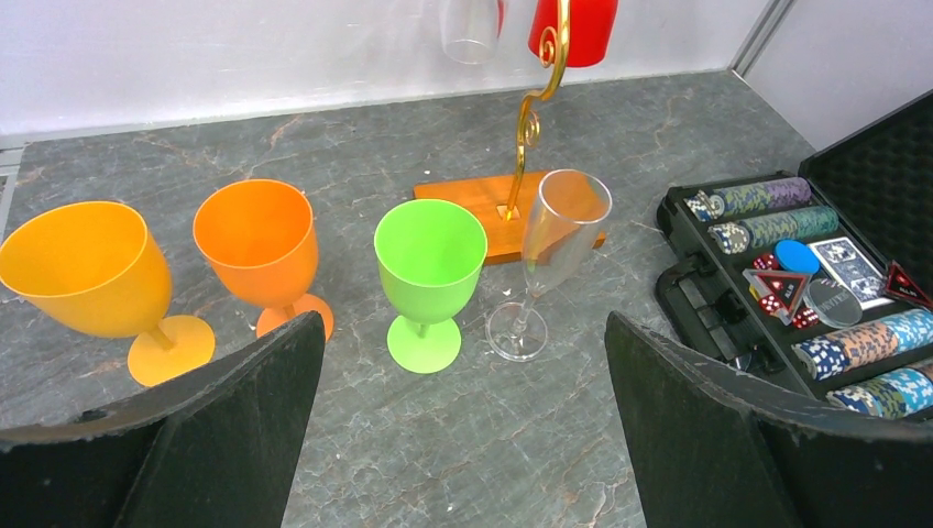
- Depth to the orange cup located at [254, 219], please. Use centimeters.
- 38.6 centimeters.
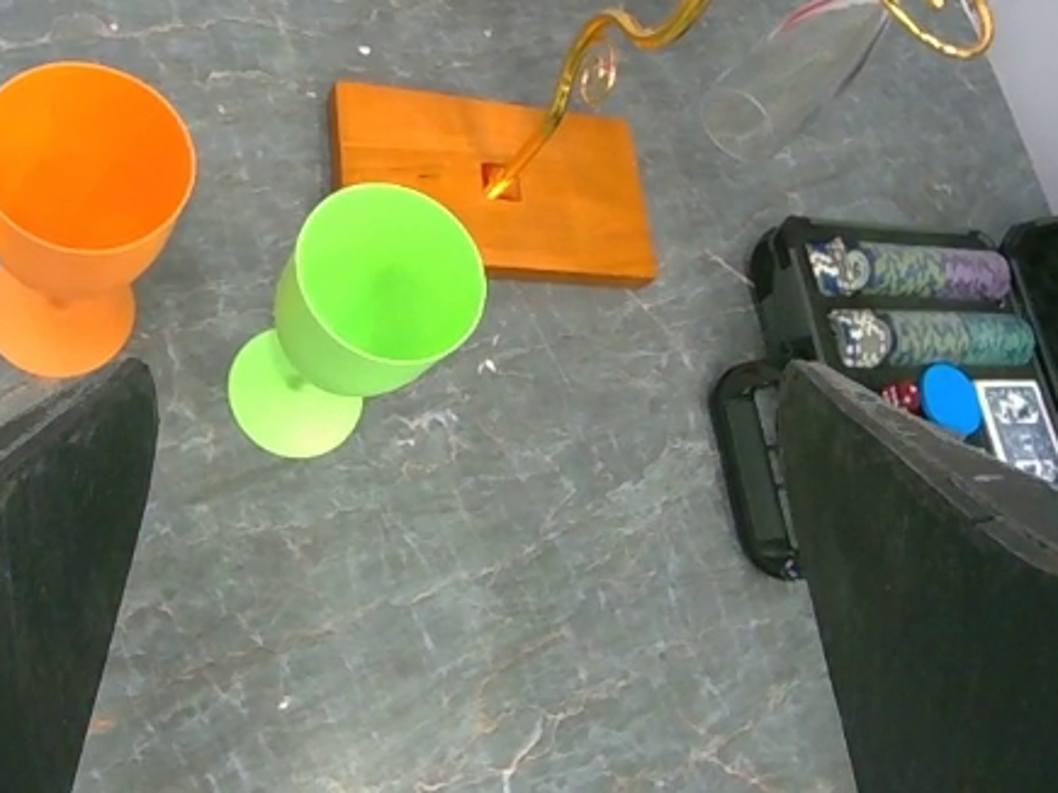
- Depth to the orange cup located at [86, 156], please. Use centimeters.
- 45.9 centimeters.
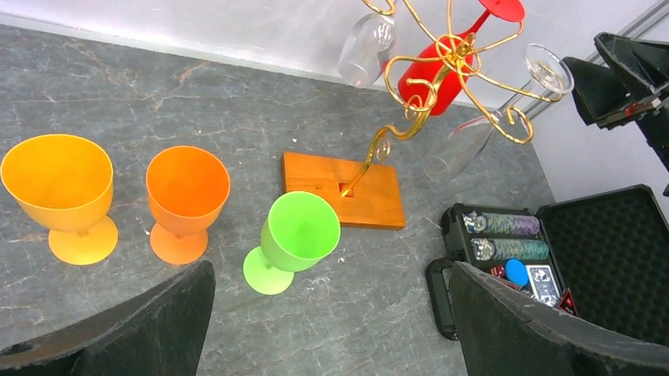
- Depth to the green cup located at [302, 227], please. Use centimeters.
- 48.9 centimeters.
